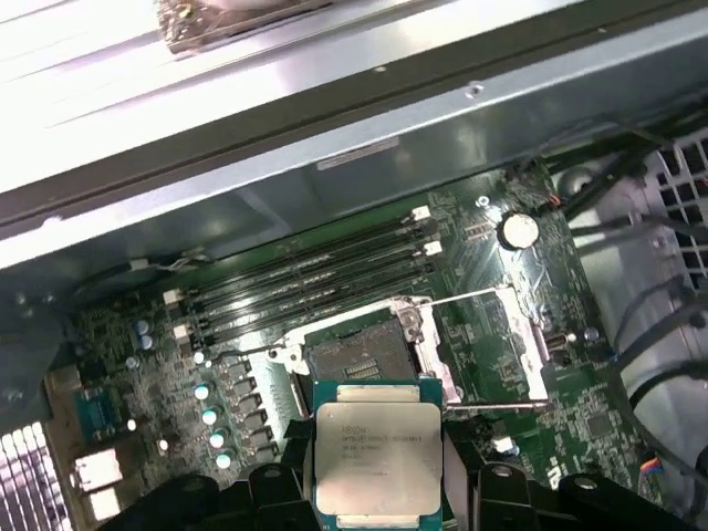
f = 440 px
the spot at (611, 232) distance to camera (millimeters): 278
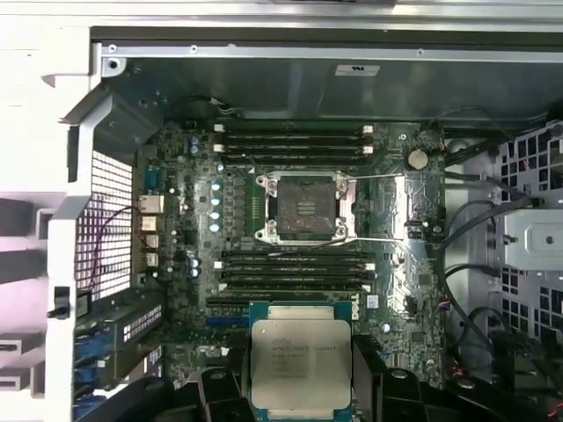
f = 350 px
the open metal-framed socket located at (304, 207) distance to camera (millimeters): 356
